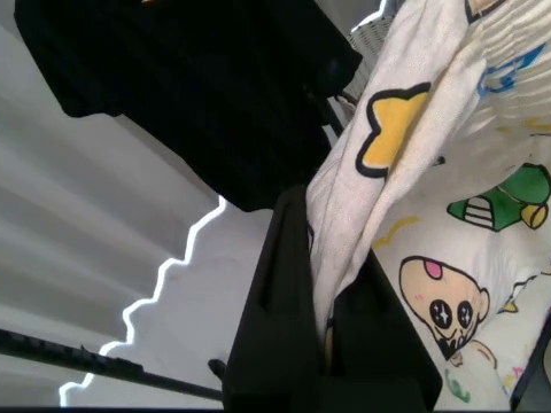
Tell me how far into the scene the point at (x=247, y=267) sits, measured from the camera. Measure in centimeters. -> Approx. 134.8 cm.
The point at (x=194, y=265) is how far from the camera? Measure in centimeters. -> Approx. 135.0 cm.
Please tell me whether the point at (x=549, y=365) or the point at (x=290, y=49) is farther from the camera. -> The point at (x=290, y=49).
what depth is the point at (x=136, y=138) at
Measure in centimeters. -> Approx. 105.4 cm.
